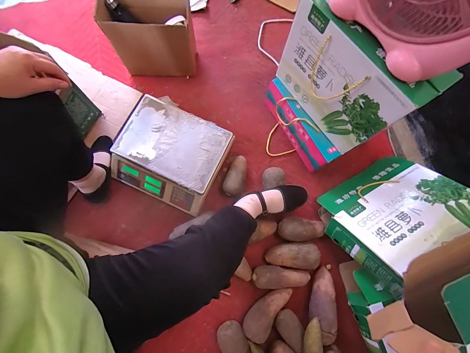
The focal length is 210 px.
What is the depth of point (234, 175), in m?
0.710
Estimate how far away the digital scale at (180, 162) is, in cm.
73.2
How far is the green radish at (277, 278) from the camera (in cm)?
67.4
